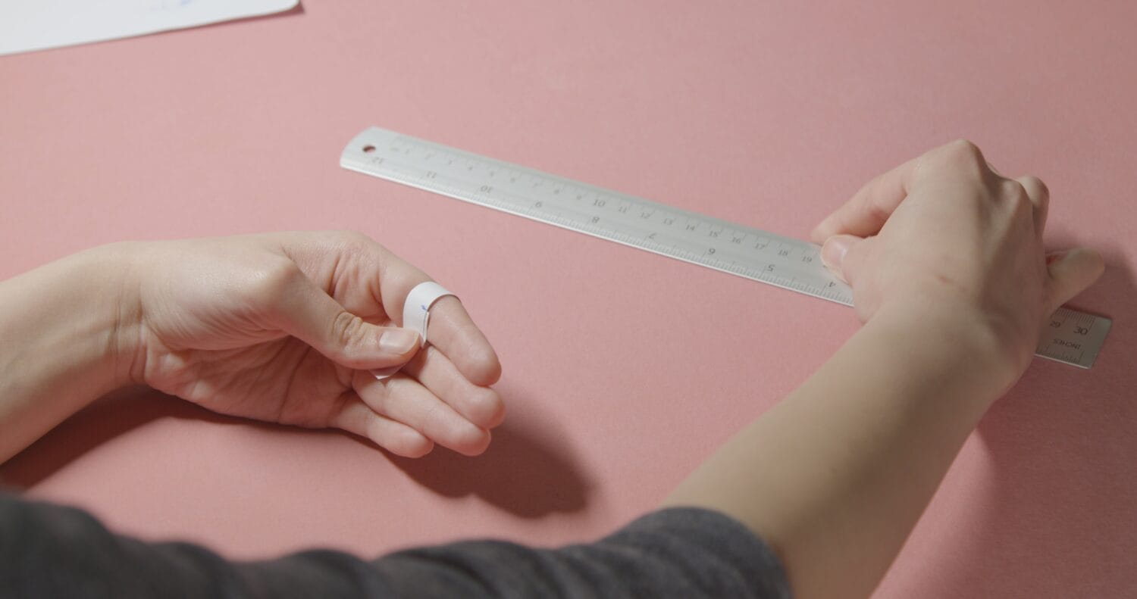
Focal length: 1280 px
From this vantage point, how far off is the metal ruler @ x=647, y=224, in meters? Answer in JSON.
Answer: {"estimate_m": 0.482}
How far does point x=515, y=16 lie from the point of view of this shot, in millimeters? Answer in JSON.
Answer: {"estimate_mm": 581}
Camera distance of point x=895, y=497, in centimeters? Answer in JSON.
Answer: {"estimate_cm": 33.3}
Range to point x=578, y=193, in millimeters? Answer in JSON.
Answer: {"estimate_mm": 497}
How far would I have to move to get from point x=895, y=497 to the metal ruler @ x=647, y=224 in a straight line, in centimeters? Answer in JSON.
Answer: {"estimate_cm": 17.7}
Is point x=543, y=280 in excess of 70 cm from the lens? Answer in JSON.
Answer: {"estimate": false}
